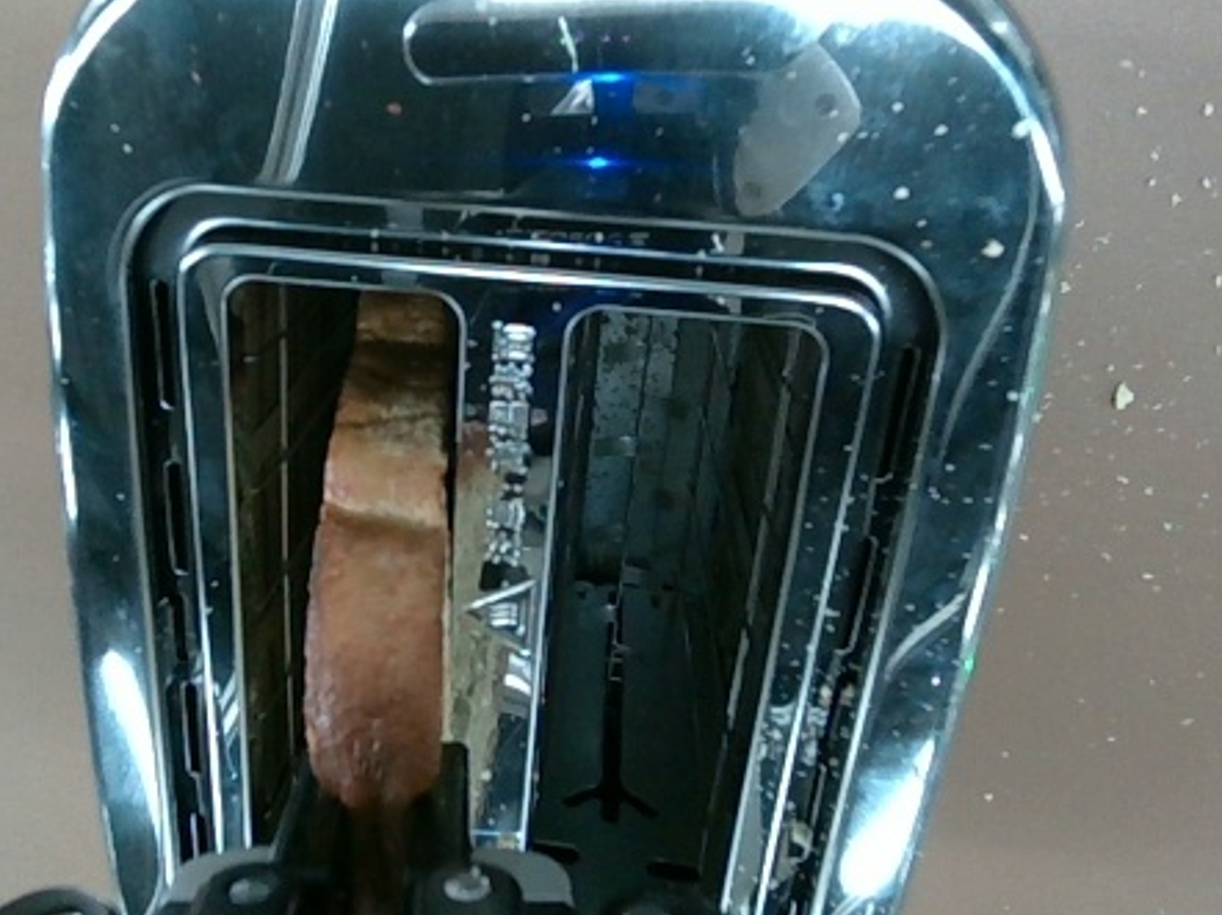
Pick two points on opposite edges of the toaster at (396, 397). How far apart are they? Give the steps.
Actual size: about 14.6 cm
Edges: (52, 366), (1024, 455)
Size in the image = sqrt((1024 - 52)^2 + (455 - 366)^2) = 976 px
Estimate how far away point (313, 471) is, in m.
0.193
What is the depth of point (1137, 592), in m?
0.350
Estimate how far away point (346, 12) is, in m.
0.140
